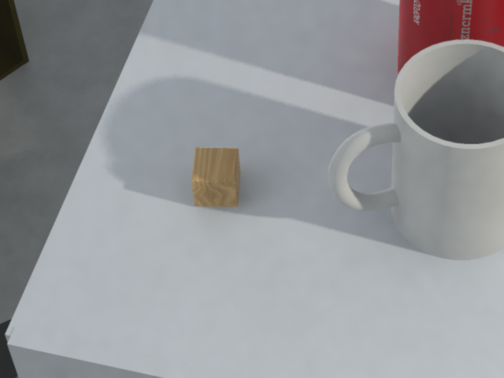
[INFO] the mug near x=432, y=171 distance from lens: 74.1 centimetres
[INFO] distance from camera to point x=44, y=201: 238.6 centimetres
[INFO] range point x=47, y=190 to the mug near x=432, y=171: 171.1 centimetres
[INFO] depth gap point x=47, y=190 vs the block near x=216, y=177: 159.4 centimetres
